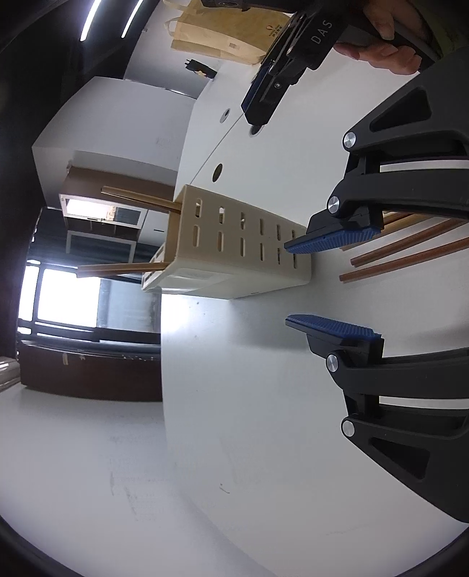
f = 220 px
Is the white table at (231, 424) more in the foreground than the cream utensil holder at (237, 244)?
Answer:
No.
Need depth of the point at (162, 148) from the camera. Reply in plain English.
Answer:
The point at (162, 148) sits 203.8 centimetres from the camera.
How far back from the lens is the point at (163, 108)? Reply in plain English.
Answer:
The range from the camera to the point at (163, 108) is 210.9 centimetres.
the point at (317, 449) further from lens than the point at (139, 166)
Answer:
No.
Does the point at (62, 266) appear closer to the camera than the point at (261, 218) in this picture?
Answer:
No.
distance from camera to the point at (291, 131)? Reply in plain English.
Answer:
Looking through the camera, the point at (291, 131) is about 32.1 centimetres away.
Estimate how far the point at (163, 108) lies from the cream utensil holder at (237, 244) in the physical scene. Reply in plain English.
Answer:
A straight line from the cream utensil holder at (237, 244) to the point at (163, 108) would be 312.3 centimetres long.
